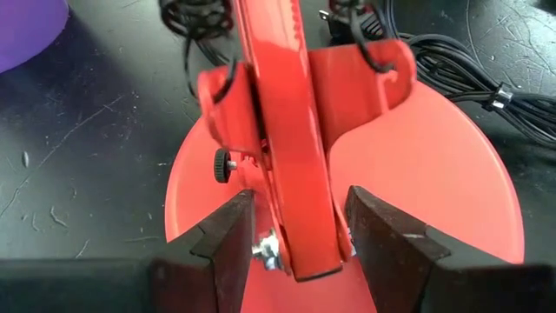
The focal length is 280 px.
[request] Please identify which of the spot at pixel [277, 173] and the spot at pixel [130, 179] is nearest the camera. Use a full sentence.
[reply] The nearer to the camera, of the spot at pixel [277, 173] and the spot at pixel [130, 179], is the spot at pixel [277, 173].
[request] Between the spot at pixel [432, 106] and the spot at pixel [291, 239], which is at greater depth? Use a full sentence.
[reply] In terms of distance to the camera, between the spot at pixel [432, 106] and the spot at pixel [291, 239] the larger belongs to the spot at pixel [432, 106].
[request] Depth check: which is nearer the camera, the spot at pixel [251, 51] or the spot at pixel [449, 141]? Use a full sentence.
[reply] Between the spot at pixel [251, 51] and the spot at pixel [449, 141], the one more in the foreground is the spot at pixel [251, 51].
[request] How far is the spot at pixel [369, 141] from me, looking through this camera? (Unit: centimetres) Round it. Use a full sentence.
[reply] The spot at pixel [369, 141] appears at a camera distance of 15 cm.
